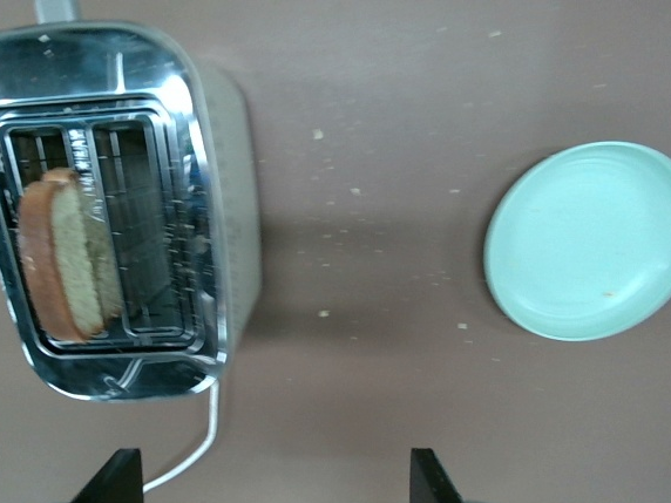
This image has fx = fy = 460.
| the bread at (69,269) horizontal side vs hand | Left. |
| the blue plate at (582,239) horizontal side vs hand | Right. |
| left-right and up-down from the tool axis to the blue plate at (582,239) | Right 287mm / up 84mm. |
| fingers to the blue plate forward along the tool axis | 298mm. |
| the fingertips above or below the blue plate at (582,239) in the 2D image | Below. |
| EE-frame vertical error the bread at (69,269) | Up 63mm. |
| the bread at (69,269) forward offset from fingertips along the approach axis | 106mm. |
